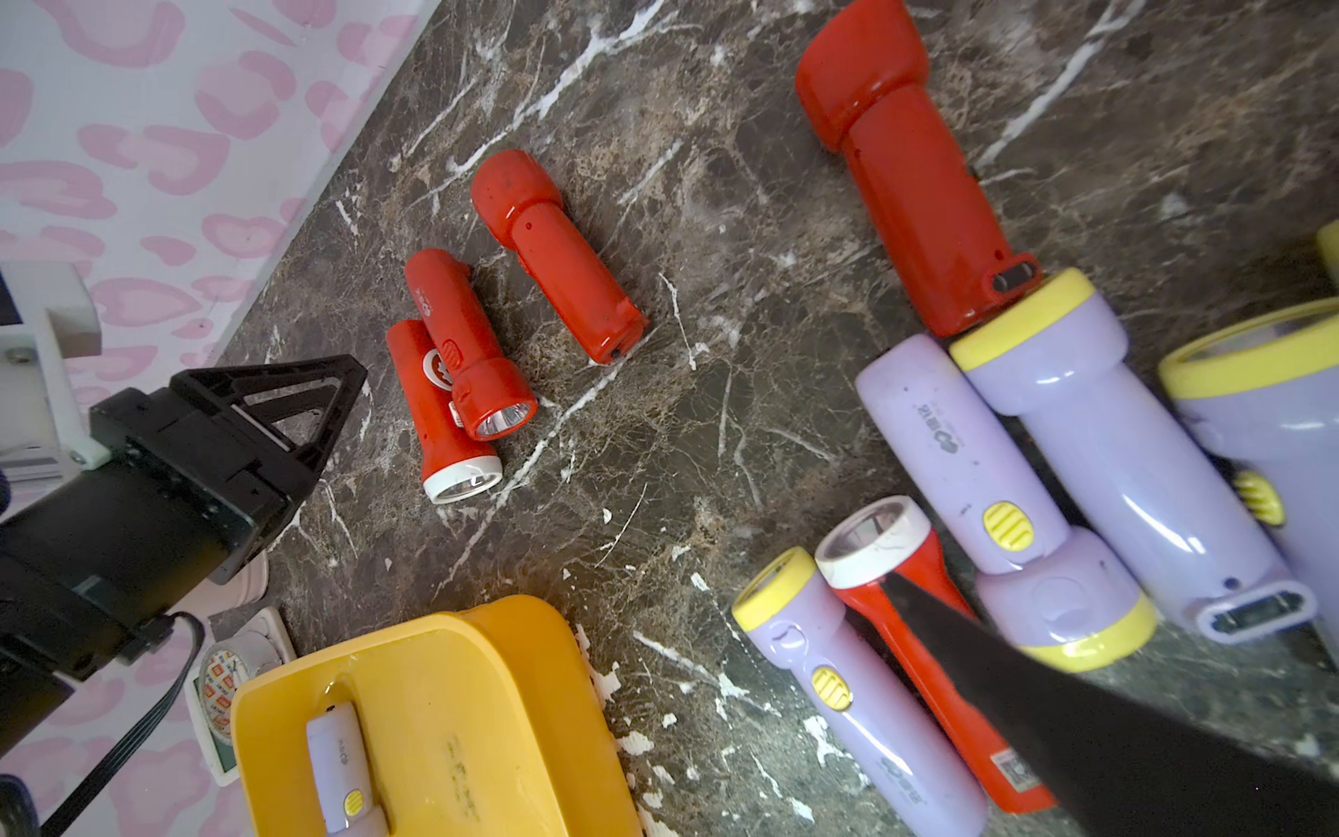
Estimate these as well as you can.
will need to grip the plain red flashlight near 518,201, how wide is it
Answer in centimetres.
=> 3.4 cm
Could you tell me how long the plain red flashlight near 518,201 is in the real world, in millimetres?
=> 132 mm
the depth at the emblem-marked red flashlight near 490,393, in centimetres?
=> 27.4 cm
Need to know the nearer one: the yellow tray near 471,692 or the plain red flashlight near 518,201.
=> the plain red flashlight
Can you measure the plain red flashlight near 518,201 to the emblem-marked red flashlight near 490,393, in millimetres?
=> 102 mm
